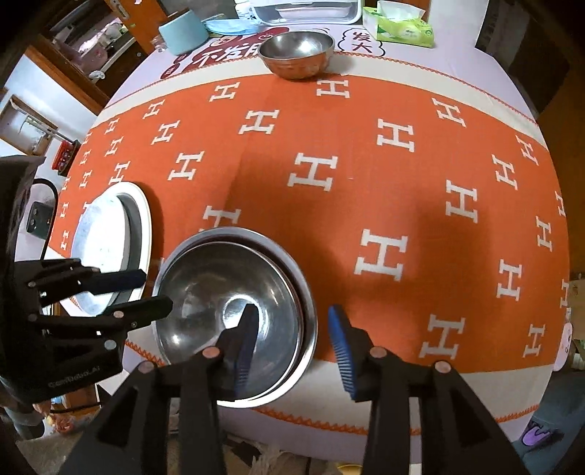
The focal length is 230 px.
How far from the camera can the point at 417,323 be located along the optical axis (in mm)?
181

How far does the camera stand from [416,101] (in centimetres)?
22.5

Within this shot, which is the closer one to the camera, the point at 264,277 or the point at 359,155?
the point at 264,277

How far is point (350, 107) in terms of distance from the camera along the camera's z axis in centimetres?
23.7

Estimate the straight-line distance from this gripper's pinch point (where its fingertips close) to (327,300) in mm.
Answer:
77

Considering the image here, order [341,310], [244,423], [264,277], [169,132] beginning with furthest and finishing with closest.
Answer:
[169,132]
[244,423]
[264,277]
[341,310]

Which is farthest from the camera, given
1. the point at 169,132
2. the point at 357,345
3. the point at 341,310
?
the point at 169,132

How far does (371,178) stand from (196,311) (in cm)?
21.2

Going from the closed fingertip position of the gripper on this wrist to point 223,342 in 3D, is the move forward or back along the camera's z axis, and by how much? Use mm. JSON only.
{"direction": "back", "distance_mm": 43}

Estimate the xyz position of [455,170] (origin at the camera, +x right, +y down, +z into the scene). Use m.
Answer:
(0.191, -0.096, 0.200)

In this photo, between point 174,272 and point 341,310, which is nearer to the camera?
point 341,310

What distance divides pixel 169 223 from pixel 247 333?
8.38 inches

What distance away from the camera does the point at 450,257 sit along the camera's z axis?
0.186 metres

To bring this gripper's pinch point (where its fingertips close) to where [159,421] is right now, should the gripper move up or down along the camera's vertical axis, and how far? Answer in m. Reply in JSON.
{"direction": "down", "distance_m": 0.021}

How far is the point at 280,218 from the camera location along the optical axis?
222 millimetres

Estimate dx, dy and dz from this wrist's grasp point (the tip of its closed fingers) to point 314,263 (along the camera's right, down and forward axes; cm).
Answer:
(1.8, -2.5, 8.0)

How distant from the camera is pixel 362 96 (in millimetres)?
238

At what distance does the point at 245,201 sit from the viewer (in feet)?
0.764

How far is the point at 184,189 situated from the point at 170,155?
78 mm

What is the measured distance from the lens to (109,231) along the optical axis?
0.249 meters

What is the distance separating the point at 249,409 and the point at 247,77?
0.465m

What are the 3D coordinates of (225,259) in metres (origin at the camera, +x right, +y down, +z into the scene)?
(-0.053, 0.006, 0.168)

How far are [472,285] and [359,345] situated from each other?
18.1cm

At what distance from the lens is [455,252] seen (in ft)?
0.609

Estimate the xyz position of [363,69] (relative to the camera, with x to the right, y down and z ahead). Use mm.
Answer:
(109, -285, 249)

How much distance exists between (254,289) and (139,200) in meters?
0.215

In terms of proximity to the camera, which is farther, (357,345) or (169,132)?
(169,132)
